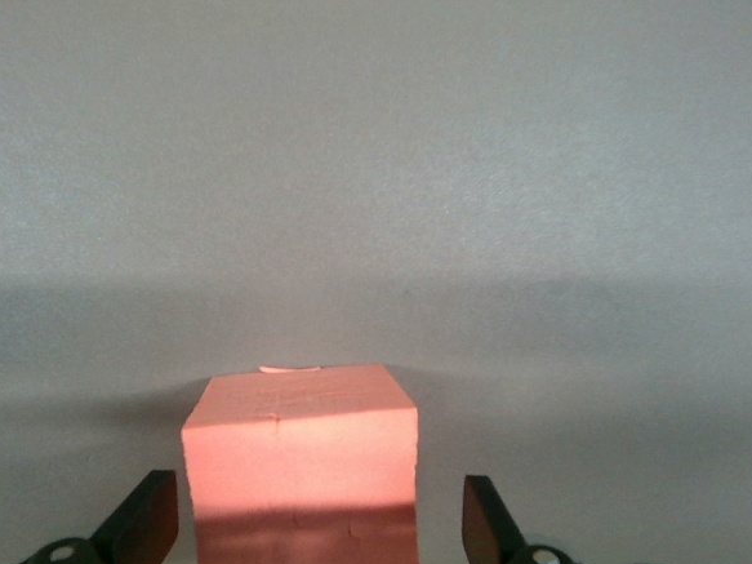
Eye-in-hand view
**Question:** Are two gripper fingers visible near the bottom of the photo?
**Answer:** Yes, one gripper finger shows at the lower left and another at the lower right.

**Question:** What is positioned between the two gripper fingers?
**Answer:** A block

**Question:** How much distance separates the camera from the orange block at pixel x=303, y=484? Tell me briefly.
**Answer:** Depth: 12.6 cm.

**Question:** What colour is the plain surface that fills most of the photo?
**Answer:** Grey

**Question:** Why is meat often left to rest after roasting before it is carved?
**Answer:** Resting helps the meat hold on to its juices when it is cut.

